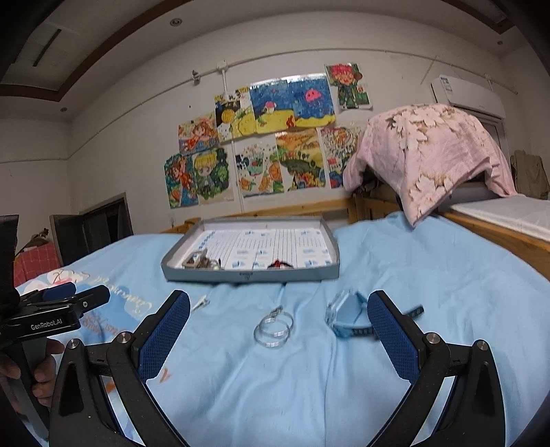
direct distance the surface at (x=309, y=110)–the surface at (x=204, y=243) ... 105.2 centimeters.
nearer to lens (the surface at (x=204, y=243) / the surface at (x=185, y=329)) ... The surface at (x=185, y=329).
camera range to the surface at (x=309, y=110) ... 112.6 centimeters.
the surface at (x=296, y=222)–the surface at (x=185, y=329) distance ... 40.5 centimeters.
camera depth of the surface at (x=164, y=178) ... 133.1 centimeters.
lens-to-surface at (x=296, y=222) distance ... 57.9 centimeters.
